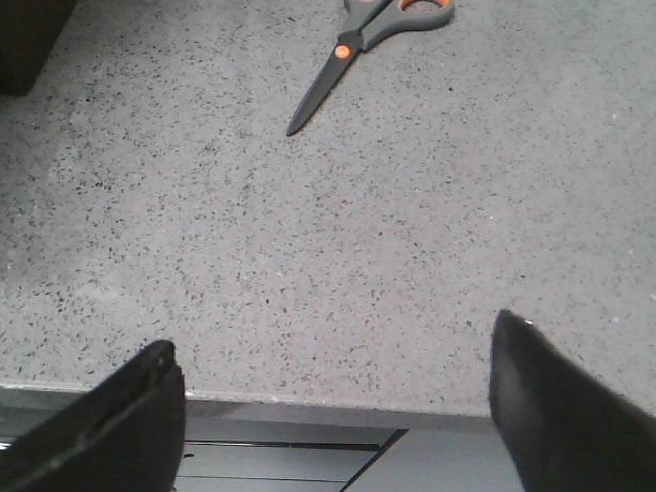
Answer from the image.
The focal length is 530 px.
(1) Need the farther of the point at (215, 86) and the point at (581, 303) from the camera.
Solution: the point at (215, 86)
(2) How far does the camera sit from the point at (615, 389)? Answer in millimetres.
Solution: 266 mm
(3) the camera and the point at (120, 268) more than 100 mm apart?
Solution: yes
